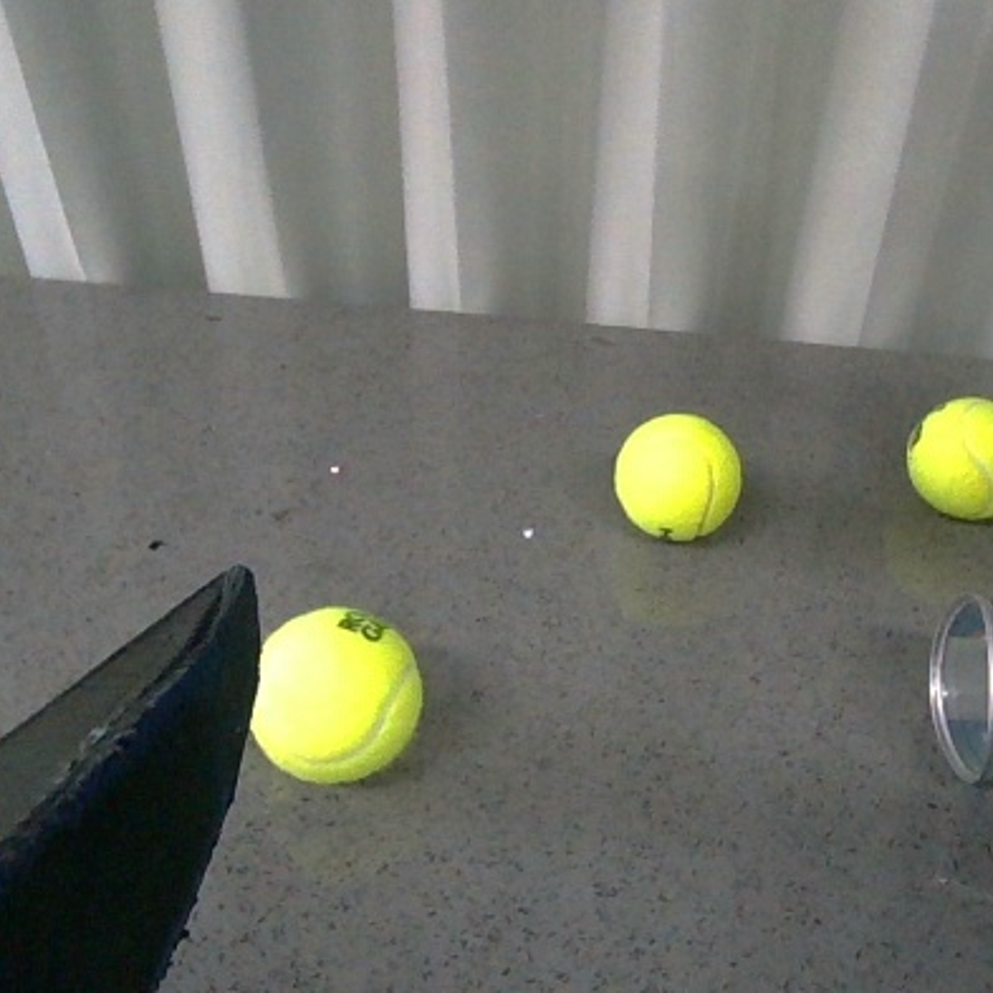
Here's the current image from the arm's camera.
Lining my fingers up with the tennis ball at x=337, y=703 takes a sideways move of 9.6 cm left.
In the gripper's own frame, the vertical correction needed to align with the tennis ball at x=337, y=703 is 21.7 cm down.
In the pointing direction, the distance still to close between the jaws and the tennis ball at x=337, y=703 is 19.3 cm.
